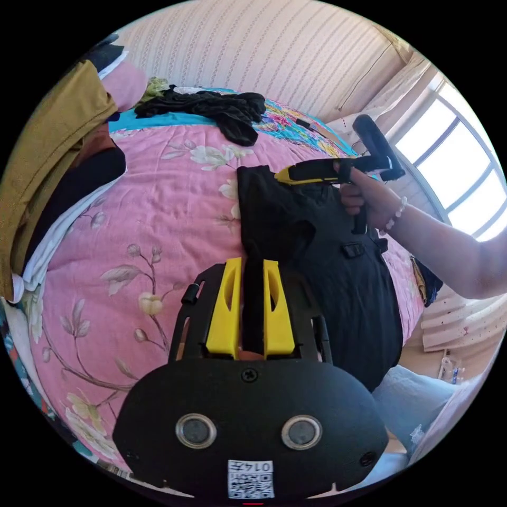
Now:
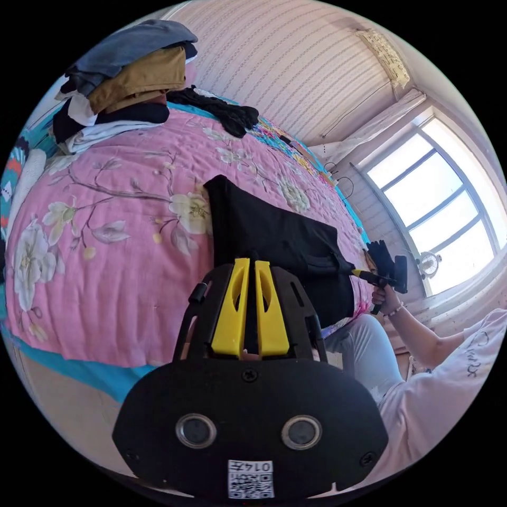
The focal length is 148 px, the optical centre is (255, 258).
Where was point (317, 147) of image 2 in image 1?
[335, 122]
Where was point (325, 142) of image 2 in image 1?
[342, 115]
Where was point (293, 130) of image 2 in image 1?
[305, 106]
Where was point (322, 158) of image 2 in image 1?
[344, 133]
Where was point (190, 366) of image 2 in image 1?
on the gripper
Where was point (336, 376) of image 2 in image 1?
on the gripper
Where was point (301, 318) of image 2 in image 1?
on the gripper
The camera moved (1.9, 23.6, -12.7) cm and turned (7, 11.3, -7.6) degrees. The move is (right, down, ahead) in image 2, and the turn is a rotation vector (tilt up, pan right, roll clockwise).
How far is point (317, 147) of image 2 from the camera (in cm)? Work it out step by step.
Match in image 1: (335, 122)
Lens distortion: too large to triangulate
Estimated depth ≈ 159.8 cm
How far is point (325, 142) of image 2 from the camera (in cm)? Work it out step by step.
Match in image 1: (342, 115)
Lens distortion: too large to triangulate
Estimated depth ≈ 165.2 cm
